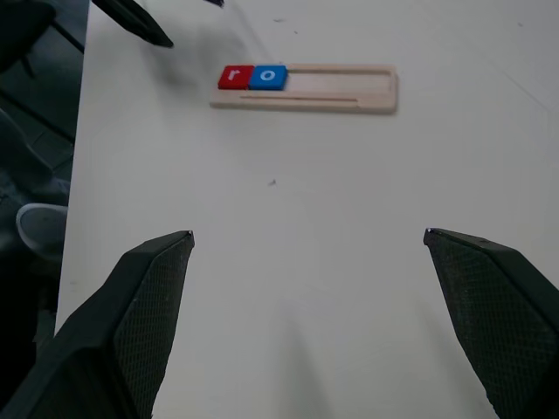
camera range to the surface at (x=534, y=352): 6.0 centimeters.
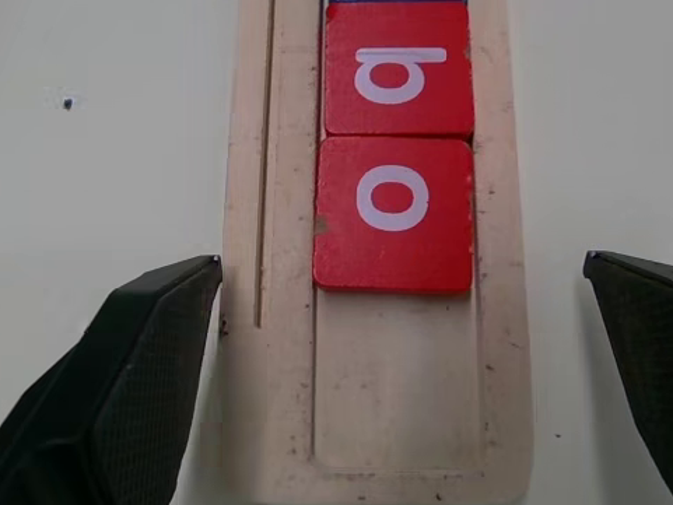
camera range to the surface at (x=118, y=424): 6.4 centimeters.
